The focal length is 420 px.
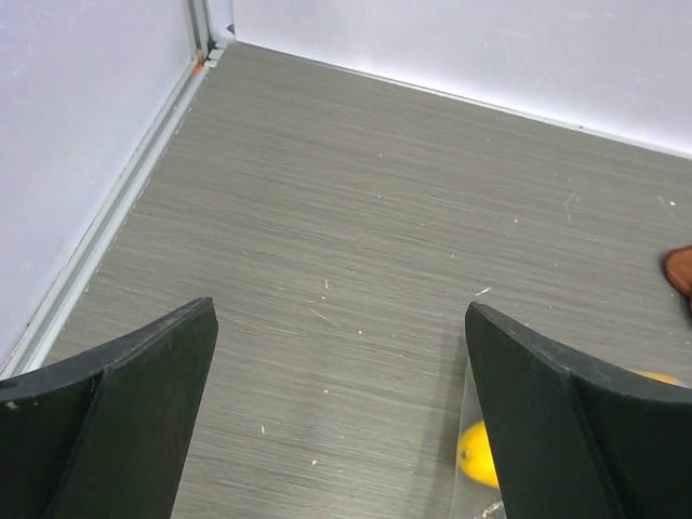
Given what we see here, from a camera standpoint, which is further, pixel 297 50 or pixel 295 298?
pixel 297 50

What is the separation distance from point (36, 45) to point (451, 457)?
0.53 meters

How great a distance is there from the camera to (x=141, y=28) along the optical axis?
19.82 inches

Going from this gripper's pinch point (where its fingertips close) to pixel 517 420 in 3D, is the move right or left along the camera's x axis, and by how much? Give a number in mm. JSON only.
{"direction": "right", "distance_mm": 45}

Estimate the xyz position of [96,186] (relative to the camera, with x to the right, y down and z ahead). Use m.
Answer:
(-0.292, -0.088, 0.492)

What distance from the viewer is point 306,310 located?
18.12 inches

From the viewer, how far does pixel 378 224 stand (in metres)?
0.53

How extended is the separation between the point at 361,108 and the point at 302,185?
0.17 metres

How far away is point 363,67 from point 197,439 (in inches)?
22.47

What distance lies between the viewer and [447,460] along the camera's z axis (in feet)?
1.33

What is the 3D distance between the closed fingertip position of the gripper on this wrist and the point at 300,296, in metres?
0.32

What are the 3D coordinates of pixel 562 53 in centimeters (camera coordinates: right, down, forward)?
(30.9, -29.7, 59.8)

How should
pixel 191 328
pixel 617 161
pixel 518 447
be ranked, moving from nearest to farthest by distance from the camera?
pixel 518 447
pixel 191 328
pixel 617 161

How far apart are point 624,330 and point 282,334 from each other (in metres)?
0.40

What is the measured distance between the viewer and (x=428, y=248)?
519 mm

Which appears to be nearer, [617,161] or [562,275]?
[562,275]

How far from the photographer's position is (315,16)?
62.2 centimetres

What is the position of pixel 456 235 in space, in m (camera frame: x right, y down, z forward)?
(0.139, -0.033, 0.534)

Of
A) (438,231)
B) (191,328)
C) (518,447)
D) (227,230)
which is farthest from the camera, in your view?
(438,231)

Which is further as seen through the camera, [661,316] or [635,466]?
[661,316]

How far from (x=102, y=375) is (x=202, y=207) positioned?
449 mm

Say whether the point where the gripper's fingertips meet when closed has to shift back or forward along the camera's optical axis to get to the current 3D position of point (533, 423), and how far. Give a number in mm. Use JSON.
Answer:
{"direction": "back", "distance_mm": 54}

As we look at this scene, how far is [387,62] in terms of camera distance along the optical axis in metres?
0.66

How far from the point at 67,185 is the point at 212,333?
402mm

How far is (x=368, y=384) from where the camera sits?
43.1 centimetres

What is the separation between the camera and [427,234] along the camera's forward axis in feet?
1.73

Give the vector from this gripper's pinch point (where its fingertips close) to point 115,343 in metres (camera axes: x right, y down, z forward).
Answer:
(-0.055, 0.003, -0.046)
